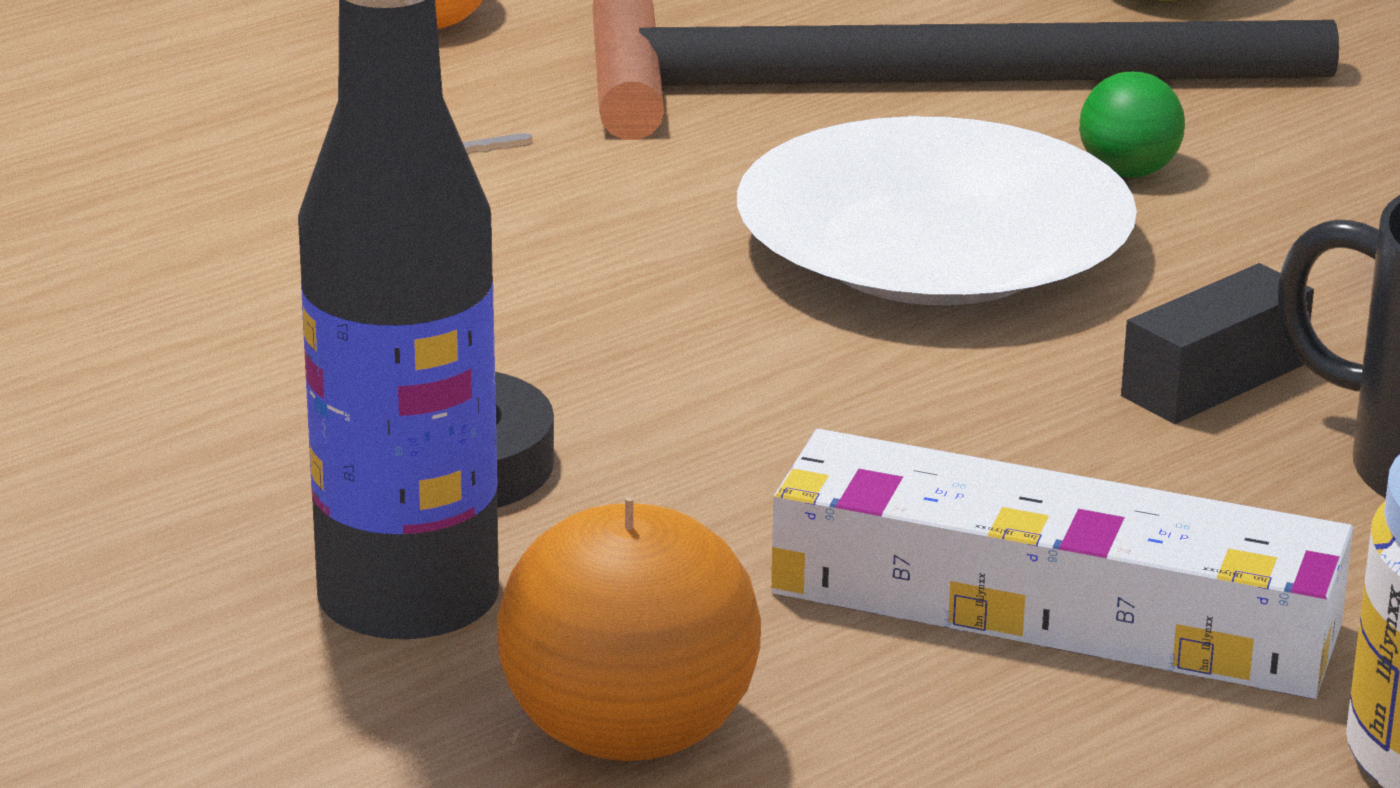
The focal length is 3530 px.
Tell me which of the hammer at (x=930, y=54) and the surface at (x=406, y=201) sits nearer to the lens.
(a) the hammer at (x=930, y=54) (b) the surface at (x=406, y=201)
(b) the surface at (x=406, y=201)

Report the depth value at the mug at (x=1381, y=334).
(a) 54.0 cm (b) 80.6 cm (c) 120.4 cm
(c) 120.4 cm

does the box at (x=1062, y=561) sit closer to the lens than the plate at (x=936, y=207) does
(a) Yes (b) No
(a) Yes

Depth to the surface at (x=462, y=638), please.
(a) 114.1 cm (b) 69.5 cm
(a) 114.1 cm

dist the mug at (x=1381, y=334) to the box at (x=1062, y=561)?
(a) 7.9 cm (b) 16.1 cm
(b) 16.1 cm

